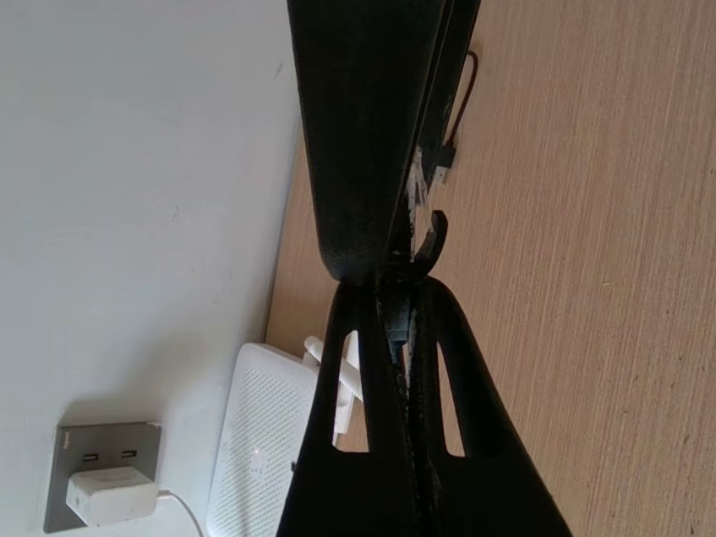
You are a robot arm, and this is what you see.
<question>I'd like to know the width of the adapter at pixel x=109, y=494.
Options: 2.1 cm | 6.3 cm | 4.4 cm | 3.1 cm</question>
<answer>4.4 cm</answer>
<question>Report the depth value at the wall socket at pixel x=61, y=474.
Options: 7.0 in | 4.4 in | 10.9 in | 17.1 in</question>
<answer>17.1 in</answer>
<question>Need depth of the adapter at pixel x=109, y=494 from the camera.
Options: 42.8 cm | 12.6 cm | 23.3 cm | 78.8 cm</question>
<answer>42.8 cm</answer>
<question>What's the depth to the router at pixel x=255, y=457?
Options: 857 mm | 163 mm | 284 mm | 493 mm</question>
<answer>493 mm</answer>
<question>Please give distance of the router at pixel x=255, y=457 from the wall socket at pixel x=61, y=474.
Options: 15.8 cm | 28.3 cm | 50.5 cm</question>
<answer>15.8 cm</answer>
